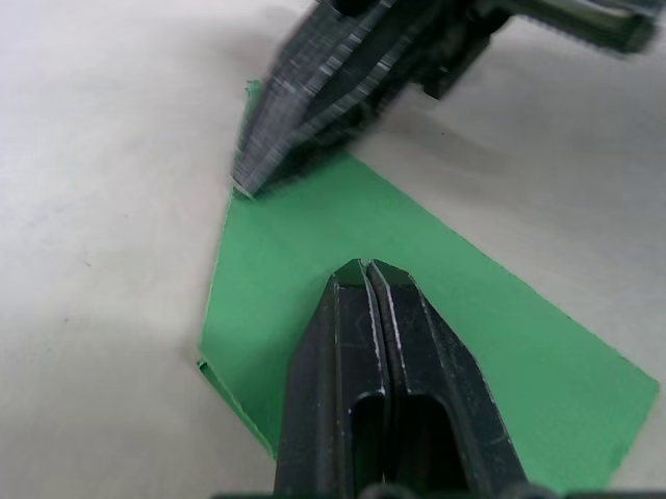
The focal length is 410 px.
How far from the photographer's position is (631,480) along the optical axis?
7.9 cm

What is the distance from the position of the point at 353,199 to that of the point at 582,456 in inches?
3.20

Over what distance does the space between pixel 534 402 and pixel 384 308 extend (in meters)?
0.043

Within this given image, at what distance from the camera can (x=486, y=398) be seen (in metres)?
0.061

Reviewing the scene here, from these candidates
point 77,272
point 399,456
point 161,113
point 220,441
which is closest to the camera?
point 399,456

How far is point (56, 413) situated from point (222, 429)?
0.036m

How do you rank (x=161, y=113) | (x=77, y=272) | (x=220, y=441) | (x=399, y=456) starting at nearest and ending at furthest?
(x=399, y=456) → (x=220, y=441) → (x=77, y=272) → (x=161, y=113)

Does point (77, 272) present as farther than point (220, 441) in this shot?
Yes

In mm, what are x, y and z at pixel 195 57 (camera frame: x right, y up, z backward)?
(-53, 73, -158)

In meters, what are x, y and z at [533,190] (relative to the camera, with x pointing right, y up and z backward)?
(0.063, 0.018, -0.127)

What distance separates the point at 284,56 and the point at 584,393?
10.6 centimetres

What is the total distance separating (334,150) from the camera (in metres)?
0.126

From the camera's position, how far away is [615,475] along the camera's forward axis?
0.080 m

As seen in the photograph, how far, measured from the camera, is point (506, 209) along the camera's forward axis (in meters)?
0.122

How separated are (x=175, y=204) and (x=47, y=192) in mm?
40

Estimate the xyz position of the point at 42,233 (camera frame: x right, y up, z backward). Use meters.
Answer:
(-0.079, 0.004, -0.111)

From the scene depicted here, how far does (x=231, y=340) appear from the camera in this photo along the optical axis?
3.76 inches

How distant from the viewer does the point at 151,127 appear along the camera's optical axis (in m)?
0.135

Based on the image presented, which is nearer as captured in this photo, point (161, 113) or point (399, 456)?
point (399, 456)

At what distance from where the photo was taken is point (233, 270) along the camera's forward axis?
4.15 inches

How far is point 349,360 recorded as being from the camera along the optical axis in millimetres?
62

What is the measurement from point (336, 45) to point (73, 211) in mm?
86
